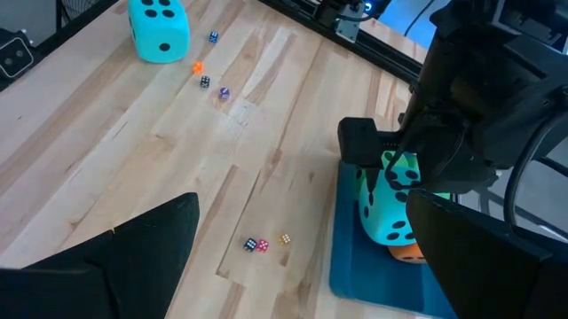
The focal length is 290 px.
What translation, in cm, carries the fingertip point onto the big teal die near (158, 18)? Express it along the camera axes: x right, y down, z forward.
(-19.8, -22.9, 32.1)
